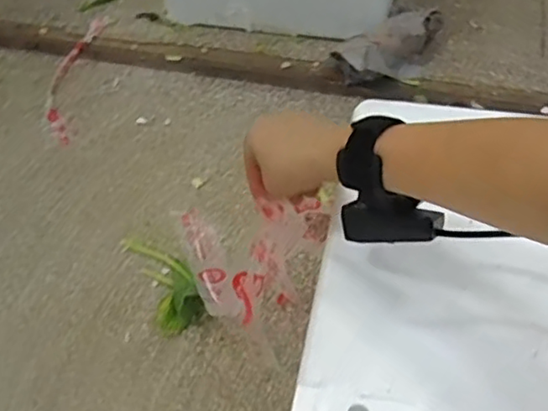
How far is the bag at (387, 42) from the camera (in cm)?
107.5
